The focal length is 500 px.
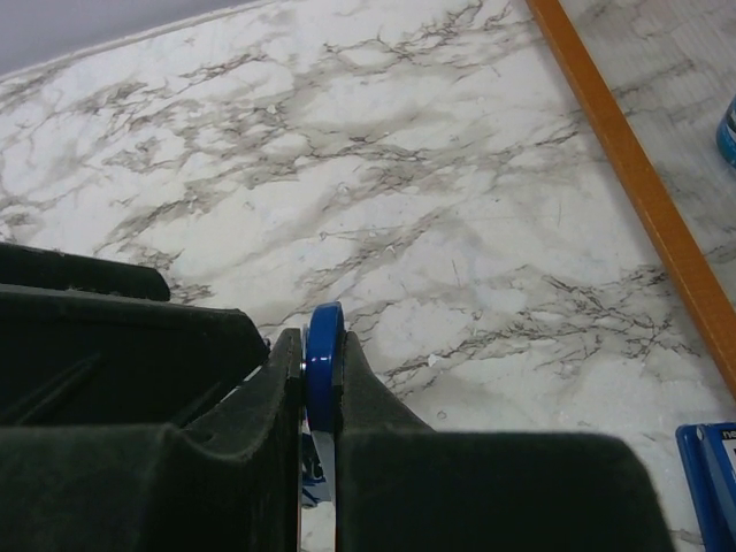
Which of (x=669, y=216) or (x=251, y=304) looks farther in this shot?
(x=251, y=304)

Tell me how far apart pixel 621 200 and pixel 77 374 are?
35.3cm

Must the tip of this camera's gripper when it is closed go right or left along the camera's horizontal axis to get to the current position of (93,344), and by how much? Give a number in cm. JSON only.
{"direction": "left", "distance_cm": 3.9}

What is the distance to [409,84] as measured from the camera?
0.436 meters

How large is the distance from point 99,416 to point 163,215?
0.394 m

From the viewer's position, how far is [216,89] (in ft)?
1.633

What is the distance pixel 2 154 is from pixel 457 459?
69.3 cm

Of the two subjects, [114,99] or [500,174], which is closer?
[500,174]

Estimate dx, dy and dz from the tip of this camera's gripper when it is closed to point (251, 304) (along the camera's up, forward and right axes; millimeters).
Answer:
(-3, 246, -81)

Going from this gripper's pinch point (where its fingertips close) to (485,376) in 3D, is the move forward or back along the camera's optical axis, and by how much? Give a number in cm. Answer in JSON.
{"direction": "forward", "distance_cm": 18.1}

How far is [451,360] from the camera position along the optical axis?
1.116 ft

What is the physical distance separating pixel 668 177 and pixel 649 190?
0.034 metres

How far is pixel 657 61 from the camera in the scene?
380 millimetres

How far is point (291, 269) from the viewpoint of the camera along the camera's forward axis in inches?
15.66

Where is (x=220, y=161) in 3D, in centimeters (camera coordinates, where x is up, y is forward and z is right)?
(10.7, 46.0, -13.8)

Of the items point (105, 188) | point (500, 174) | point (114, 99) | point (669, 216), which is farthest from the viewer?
point (114, 99)

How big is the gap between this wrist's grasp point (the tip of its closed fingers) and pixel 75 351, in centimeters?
7.3

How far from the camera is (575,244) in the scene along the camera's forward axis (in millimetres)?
347

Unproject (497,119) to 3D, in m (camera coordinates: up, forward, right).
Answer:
(0.124, 0.400, 0.102)

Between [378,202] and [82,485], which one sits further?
[378,202]

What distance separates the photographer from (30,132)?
556 mm

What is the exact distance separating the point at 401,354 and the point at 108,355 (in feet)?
0.883

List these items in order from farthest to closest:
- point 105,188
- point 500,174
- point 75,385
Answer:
point 105,188 → point 500,174 → point 75,385

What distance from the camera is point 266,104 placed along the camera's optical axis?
472 millimetres

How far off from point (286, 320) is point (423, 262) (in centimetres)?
11.3

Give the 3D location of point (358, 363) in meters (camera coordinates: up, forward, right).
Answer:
(-0.020, 0.115, -0.002)

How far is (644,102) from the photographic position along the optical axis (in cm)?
37.1
